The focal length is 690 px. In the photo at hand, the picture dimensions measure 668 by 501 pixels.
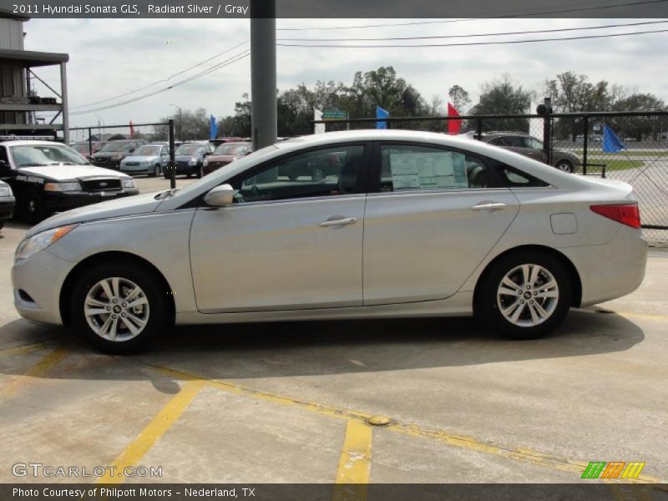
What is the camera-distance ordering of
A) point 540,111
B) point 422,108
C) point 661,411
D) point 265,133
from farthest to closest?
point 422,108, point 540,111, point 265,133, point 661,411

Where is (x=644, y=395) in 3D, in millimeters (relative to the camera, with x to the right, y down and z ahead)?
(1966, 918, 4348)

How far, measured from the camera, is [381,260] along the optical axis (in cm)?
526

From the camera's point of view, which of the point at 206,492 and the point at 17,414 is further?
the point at 17,414

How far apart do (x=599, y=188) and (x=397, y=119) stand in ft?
19.3

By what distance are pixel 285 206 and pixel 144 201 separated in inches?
45.8

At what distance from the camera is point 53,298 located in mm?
5230

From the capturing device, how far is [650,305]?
21.8 feet

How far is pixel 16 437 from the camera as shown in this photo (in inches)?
152

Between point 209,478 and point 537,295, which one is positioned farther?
point 537,295

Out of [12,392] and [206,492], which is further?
[12,392]

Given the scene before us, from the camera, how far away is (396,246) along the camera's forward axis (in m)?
5.26

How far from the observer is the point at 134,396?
4484 mm

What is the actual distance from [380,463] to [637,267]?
3178 millimetres

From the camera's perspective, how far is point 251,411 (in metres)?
4.21

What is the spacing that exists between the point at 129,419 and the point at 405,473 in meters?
1.72

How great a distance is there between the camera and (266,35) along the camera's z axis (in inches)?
348

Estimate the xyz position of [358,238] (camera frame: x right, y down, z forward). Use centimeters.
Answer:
(19, -9, 523)

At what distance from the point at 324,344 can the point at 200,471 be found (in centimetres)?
225

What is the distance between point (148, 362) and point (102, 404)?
83cm

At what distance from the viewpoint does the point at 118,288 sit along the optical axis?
5180 mm

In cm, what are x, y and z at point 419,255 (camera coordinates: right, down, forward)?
(66, 4, 529)

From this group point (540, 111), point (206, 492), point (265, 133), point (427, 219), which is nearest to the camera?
point (206, 492)
